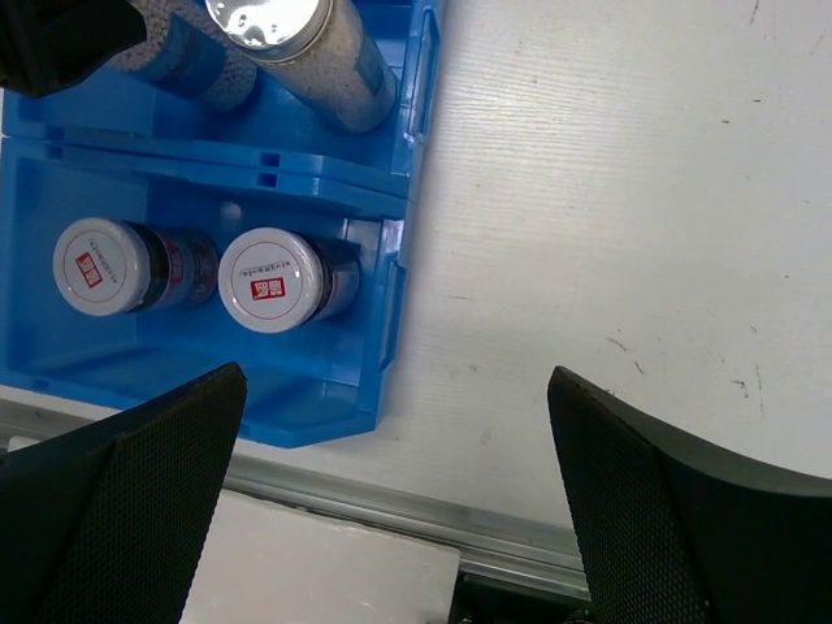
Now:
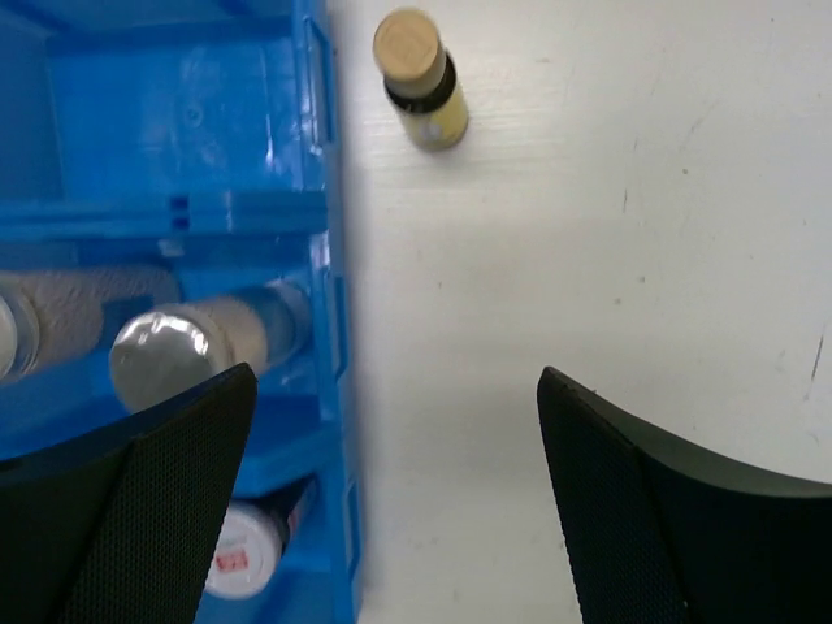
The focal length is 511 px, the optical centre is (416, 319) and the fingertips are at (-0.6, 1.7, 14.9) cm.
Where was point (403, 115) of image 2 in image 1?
out of view
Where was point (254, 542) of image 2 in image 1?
[296, 269]
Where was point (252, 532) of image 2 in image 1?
[296, 257]
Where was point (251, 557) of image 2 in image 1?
[290, 284]
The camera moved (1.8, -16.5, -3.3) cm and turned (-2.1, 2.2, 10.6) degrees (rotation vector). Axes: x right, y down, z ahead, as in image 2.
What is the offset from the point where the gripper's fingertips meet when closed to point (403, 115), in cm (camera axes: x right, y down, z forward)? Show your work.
In image 1: out of view, so can't triangulate
Depth by eye ≈ 26.6 cm
Right of the camera = (x − centre x) × depth / focal length = (403 − 416) × 26.6 / 511 = -0.7 cm
Down from the camera = (y − centre y) × depth / focal length = (115 − 319) × 26.6 / 511 = -10.6 cm
Offset = (right, down, depth) − fingertips = (-0.7, -10.6, 26.6) − (-0.6, 1.7, 14.9) = (-0.1, -12.3, 11.7) cm
Between the fingers? no
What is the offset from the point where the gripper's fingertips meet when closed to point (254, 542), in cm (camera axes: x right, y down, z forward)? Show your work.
In image 1: (296, 269)
Lens distortion: small
Corrected for the turn = (296, 269) rotated by (2.1, -2.2, -10.6) degrees = (266, 275)
Disparity in y = 275 − 542 = -267 px
Pixels from centre = 275 − 319 = -44 px
Depth = (focal length × move down − pixels from centre × move ahead) / disparity = (511 × (-16.5) − (-44) × (-3.3)) / (-267) = (-8431.5 − 145.2) / (-267) = -8576.7 / (-267) = 32.1 cm
Right of the camera ≈ -10.3 cm
Down from the camera ≈ 14.2 cm
Offset = (right, down, depth) − fingertips = (-10.3, 14.2, 32.1) − (-0.6, 1.7, 14.9) = (-9.7, 12.5, 17.2) cm
Between the fingers? no
